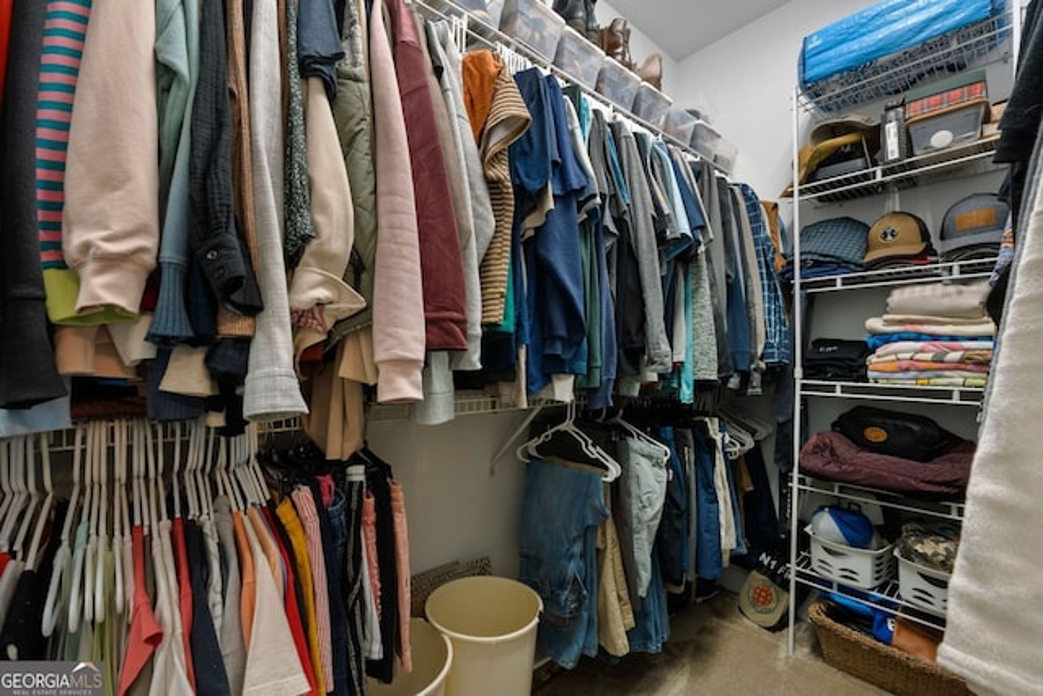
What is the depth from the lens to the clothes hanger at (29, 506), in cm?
72.5
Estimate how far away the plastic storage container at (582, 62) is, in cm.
153.9
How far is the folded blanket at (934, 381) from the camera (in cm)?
151.5
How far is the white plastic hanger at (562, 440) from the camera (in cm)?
155.9
